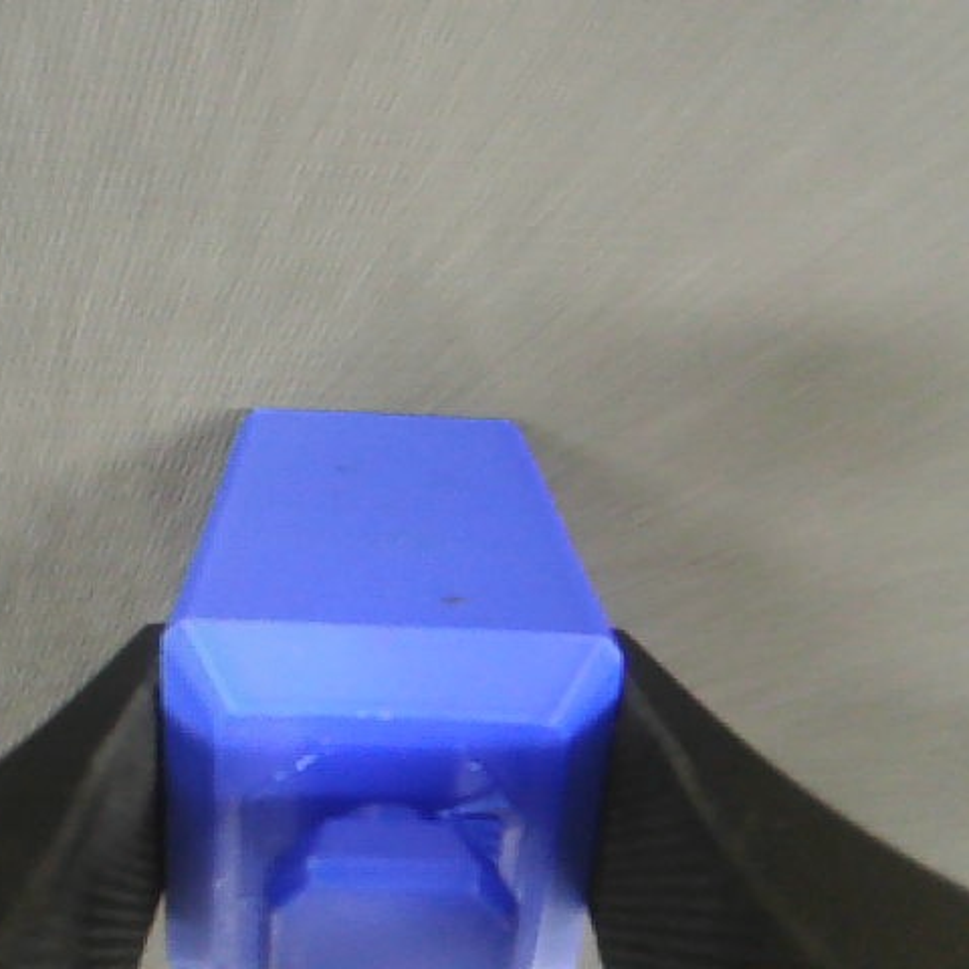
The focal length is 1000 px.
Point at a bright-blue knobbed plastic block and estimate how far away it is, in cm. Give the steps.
Position in the image: (392, 667)
Edges: (162, 689), (618, 689)
Apparent size = 618 - 162 = 456 px
True size: about 4.5 cm
Distance from the camera = focal length * true size / apparent size = 1000 * 4.5 / 456 = 9.9 cm
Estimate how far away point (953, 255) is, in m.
0.182
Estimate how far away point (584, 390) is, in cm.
18.7
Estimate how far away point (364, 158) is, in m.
0.176
